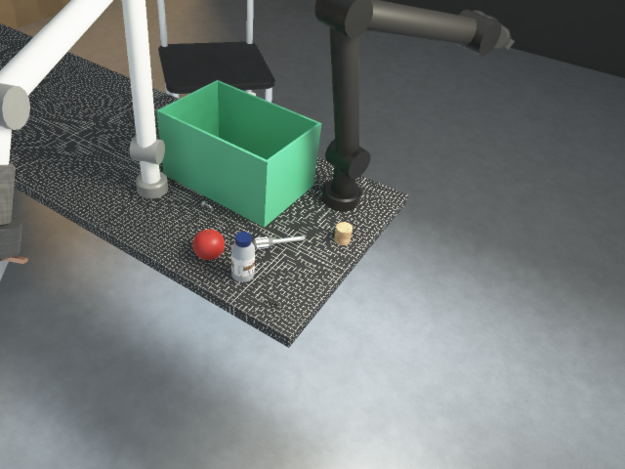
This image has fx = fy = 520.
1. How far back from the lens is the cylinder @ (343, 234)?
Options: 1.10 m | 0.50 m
1.10 m
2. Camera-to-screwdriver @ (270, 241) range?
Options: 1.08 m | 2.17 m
1.08 m
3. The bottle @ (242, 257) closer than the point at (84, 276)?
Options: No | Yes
Yes
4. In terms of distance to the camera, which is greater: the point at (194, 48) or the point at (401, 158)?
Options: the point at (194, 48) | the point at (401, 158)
the point at (401, 158)
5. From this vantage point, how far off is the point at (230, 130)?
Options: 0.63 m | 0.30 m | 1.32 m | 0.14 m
1.32 m
